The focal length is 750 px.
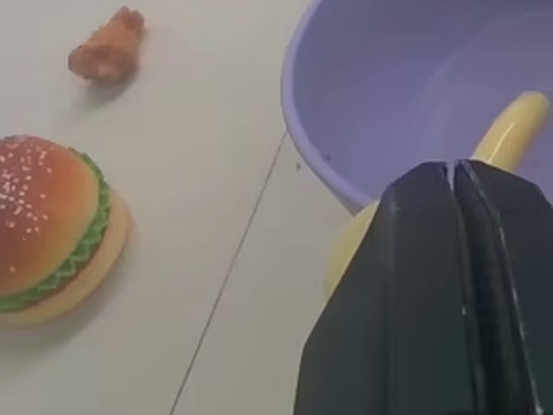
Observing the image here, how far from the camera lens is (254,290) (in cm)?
35.4

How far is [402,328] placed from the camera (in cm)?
6.1

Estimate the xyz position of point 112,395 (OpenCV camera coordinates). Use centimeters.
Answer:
(-7.0, 8.2, 35.4)

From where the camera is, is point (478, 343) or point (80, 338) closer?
point (478, 343)

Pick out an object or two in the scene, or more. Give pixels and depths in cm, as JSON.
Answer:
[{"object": "toy burger", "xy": [17, 224], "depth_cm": 33.6}]

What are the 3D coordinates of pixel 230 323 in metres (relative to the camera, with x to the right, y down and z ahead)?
(-0.019, 0.051, 0.351)

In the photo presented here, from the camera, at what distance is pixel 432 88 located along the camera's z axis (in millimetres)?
220

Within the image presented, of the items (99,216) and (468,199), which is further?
(99,216)

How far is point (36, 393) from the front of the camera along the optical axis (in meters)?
0.37

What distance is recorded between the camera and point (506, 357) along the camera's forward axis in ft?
0.20

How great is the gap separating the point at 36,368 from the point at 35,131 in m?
0.16

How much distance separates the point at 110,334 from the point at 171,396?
0.05 m

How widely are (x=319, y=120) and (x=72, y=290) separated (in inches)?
7.93

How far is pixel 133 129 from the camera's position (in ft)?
1.46

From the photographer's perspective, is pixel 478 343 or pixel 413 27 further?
pixel 413 27

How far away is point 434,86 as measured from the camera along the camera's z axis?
0.22m

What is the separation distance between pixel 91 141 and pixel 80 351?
13.1 cm

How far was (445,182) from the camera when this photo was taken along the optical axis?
0.08m
